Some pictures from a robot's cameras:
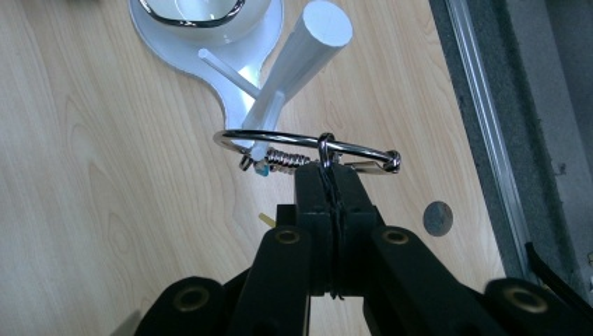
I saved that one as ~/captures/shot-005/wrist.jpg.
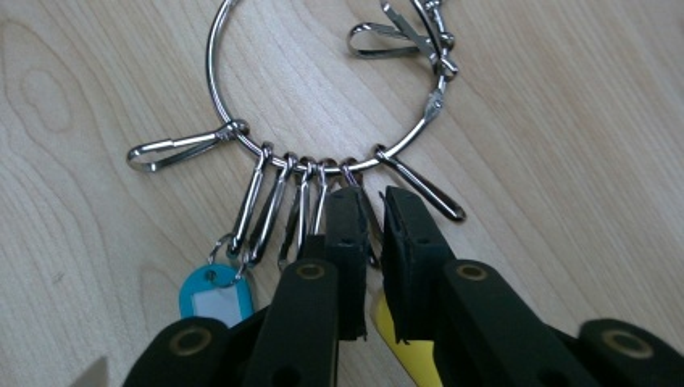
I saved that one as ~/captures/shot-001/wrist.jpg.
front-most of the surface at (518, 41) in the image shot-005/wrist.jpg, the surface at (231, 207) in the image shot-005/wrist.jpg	The surface at (231, 207) in the image shot-005/wrist.jpg.
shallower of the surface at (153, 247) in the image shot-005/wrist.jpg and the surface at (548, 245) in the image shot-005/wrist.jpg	The surface at (153, 247) in the image shot-005/wrist.jpg.
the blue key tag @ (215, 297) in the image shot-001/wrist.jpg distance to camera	11cm.
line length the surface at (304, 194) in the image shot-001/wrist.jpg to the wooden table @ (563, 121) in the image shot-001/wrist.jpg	10cm.
